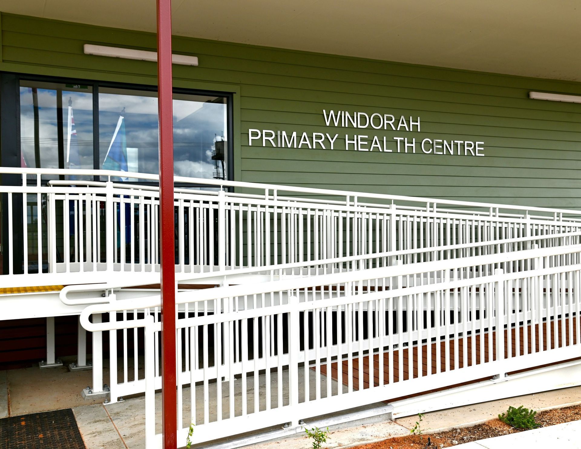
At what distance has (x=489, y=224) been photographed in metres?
7.32

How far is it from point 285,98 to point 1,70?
3.41 metres

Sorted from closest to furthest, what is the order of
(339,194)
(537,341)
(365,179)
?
(537,341) < (339,194) < (365,179)

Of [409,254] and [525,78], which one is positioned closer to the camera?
[409,254]

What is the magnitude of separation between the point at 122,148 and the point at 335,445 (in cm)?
441

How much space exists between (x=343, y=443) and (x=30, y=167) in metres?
4.53

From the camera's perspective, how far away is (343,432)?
367cm

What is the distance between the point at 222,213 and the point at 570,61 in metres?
6.34

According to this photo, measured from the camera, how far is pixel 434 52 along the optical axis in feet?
24.9

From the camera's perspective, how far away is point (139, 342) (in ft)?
21.8

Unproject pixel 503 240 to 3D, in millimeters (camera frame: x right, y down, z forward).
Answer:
(2488, 185, 6148)

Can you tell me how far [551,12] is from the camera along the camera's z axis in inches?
242

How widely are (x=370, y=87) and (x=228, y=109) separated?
87.4 inches

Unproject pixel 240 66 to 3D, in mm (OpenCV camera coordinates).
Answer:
(-659, -2076, 6941)

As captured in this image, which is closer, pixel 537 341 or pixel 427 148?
pixel 537 341

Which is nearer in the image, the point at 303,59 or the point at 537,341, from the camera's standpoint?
the point at 537,341

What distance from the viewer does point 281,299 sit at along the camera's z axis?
3998 mm

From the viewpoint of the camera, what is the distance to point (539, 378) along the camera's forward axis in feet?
15.2

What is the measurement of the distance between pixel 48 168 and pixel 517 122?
728 cm

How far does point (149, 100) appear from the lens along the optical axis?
21.5 feet

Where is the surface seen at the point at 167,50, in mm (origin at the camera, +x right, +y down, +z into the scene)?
(-686, -975, 2949)

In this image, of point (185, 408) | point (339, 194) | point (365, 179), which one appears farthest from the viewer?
point (365, 179)

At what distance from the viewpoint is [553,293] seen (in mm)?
4863
